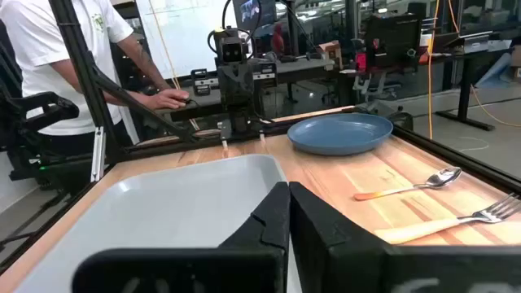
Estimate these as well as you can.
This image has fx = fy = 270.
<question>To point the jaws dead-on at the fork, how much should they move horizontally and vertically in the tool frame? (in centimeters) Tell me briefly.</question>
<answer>About 31.2 cm right and 14.4 cm down.</answer>
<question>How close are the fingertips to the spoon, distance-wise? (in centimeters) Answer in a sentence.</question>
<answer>It's 41.4 cm.</answer>
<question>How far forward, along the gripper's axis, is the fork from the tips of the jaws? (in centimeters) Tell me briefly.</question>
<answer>The fork: 20.6 cm.</answer>
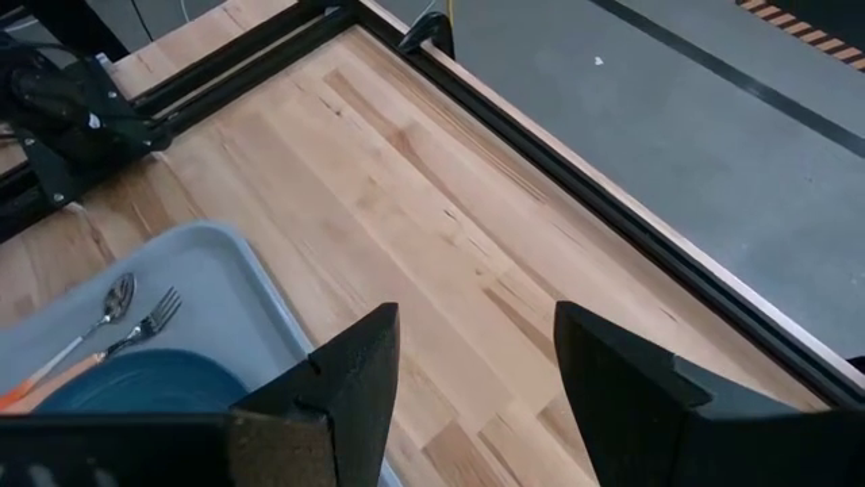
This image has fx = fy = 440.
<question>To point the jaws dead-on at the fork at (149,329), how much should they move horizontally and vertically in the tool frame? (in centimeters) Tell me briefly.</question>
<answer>About 29.8 cm left and 17.3 cm down.</answer>
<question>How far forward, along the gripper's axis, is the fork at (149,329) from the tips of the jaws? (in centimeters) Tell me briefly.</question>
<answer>The fork at (149,329): 27.8 cm.</answer>
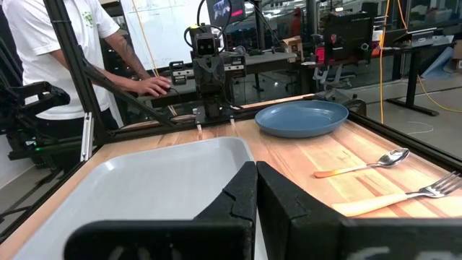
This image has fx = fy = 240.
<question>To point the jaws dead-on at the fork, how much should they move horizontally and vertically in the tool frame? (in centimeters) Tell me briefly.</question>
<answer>About 31.2 cm right and 14.4 cm down.</answer>
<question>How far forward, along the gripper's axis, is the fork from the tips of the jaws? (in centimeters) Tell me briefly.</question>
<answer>The fork: 20.7 cm.</answer>
